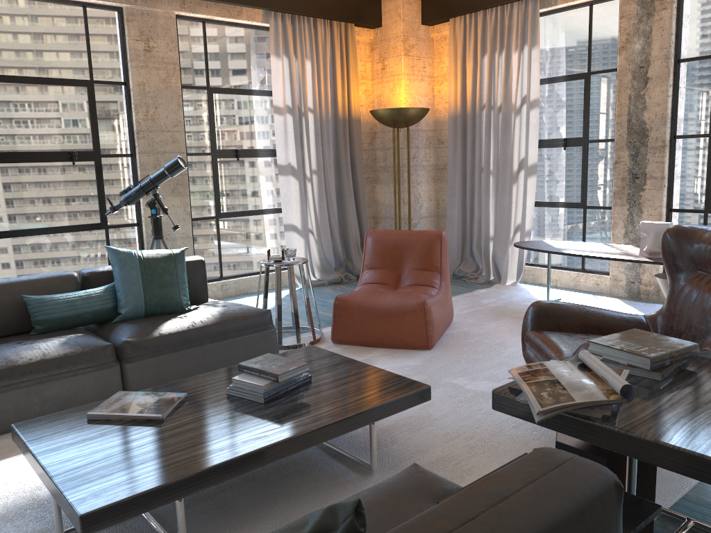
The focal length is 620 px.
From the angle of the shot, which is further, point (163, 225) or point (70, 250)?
point (163, 225)

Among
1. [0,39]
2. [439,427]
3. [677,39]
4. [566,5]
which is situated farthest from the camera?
[566,5]

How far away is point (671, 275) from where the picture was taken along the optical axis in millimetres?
3094

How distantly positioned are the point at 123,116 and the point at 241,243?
65.7 inches

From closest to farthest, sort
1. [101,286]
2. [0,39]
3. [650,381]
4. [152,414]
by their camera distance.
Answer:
1. [650,381]
2. [152,414]
3. [101,286]
4. [0,39]

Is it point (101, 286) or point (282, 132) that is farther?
point (282, 132)

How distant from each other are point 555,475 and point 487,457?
5.20ft

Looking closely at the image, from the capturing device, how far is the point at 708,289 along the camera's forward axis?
2.81 meters

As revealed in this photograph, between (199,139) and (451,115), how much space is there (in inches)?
108

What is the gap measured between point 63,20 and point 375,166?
11.7ft

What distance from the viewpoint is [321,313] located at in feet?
17.9

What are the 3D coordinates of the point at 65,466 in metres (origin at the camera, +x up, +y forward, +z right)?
(-0.68, 2.10, -0.99)

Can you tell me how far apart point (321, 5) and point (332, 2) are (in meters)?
0.16

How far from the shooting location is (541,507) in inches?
43.7

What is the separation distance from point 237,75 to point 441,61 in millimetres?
2357

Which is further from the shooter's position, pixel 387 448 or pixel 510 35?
pixel 510 35

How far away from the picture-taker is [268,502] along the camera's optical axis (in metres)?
2.40

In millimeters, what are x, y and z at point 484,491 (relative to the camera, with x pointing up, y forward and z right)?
(-427, 1170, 246)

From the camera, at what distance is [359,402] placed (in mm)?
2571

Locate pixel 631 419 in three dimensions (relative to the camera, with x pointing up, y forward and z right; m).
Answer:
(-0.43, 1.73, 0.78)

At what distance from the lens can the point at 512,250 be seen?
20.6ft

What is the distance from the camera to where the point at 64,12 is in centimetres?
507

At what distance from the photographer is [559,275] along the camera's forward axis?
245 inches
